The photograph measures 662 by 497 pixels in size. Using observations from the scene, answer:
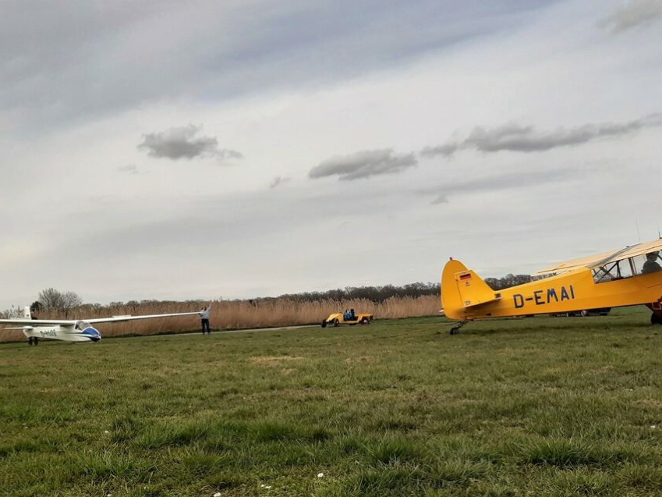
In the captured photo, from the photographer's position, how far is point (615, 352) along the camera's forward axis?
9089 millimetres

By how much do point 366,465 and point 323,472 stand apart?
29cm

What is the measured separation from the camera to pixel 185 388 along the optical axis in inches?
292

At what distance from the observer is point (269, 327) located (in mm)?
35963

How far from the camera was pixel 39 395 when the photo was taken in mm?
7323

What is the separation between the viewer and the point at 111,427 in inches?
203

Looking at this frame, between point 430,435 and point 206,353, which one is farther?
point 206,353

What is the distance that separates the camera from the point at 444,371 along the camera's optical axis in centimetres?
798

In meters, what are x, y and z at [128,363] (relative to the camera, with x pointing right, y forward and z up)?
(-4.27, 11.65, -2.43)

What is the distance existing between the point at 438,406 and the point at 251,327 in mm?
31179

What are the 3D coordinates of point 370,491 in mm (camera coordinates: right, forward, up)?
(235, 3196, -1427)

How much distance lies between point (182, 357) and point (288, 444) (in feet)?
29.7

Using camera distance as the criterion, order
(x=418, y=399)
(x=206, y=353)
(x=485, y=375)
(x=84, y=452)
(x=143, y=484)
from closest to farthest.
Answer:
(x=143, y=484)
(x=84, y=452)
(x=418, y=399)
(x=485, y=375)
(x=206, y=353)

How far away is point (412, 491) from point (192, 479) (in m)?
1.45

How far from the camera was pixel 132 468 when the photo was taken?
3.83 metres

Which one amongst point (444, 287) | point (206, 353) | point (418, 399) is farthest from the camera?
point (444, 287)

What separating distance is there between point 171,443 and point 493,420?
276cm

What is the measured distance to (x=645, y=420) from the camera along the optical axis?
4506mm

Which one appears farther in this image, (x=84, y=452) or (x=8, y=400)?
(x=8, y=400)

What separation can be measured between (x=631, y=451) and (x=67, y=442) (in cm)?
439

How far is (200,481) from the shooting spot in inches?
139

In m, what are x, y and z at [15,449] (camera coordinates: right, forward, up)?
(-2.59, 4.57, -1.65)

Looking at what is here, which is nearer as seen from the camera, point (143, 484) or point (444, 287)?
point (143, 484)
